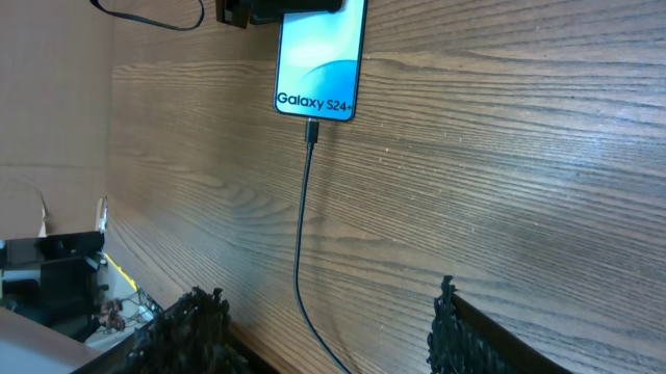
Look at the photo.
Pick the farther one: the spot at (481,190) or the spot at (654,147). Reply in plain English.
The more distant is the spot at (481,190).
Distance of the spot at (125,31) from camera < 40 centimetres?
No.
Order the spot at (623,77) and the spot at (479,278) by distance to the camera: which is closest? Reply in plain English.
The spot at (623,77), I think.
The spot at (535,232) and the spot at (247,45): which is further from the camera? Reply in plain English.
Probably the spot at (247,45).
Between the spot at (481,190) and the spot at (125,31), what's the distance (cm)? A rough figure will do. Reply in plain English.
Close to 75 centimetres.
